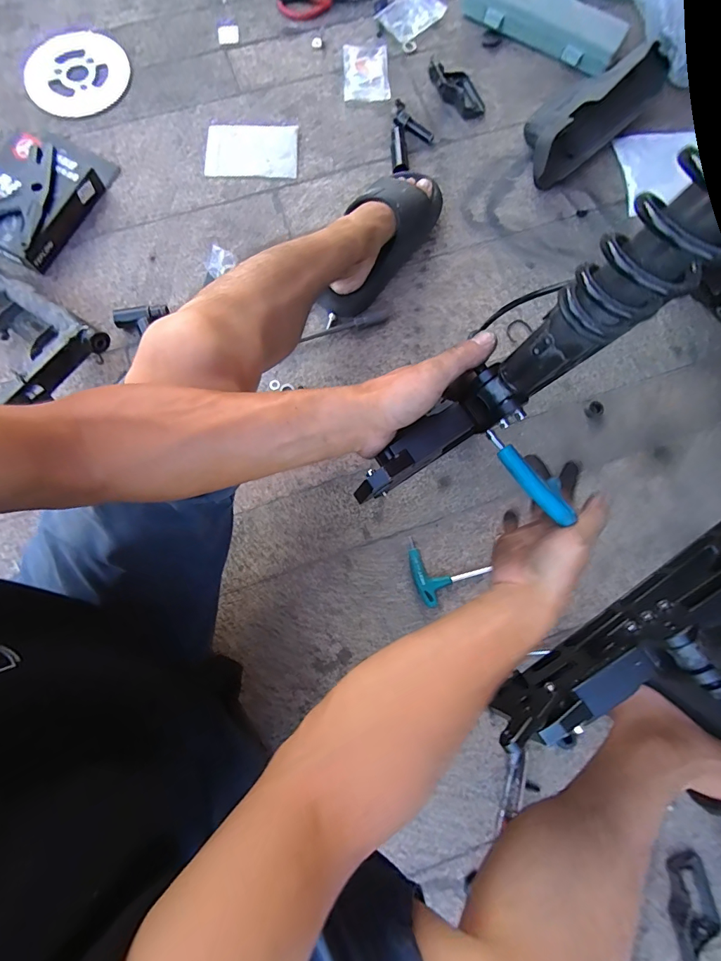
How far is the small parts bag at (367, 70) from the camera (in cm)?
74.0
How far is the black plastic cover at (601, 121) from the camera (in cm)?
68.9
